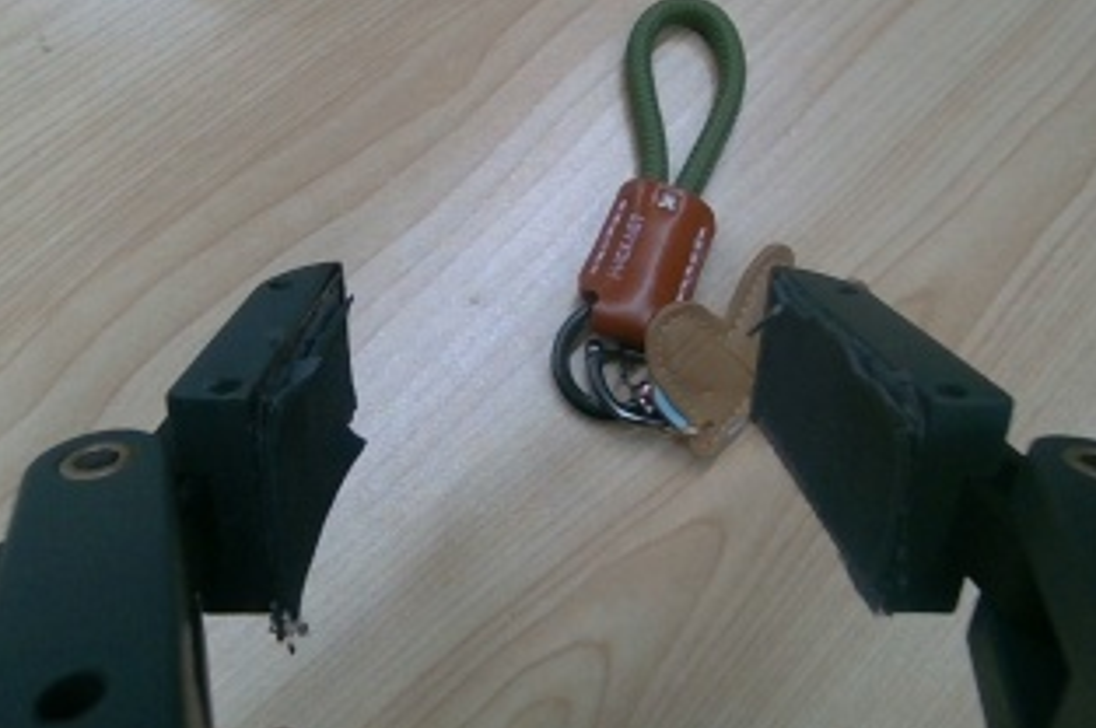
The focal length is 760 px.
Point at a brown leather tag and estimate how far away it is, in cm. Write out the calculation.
Position in the image: (639, 274)
Endpoints: (595, 244), (696, 285)
Apparent size = √((696 - 595)² + (285 - 244)²) = 109 px
Physical size ≈ 2.5 cm
Depth = focal length · physical size / apparent size = 760 · 2.5 / 109 = 17.4 cm
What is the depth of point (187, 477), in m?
0.077
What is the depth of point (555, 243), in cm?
19.1
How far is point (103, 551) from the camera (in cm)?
6.2
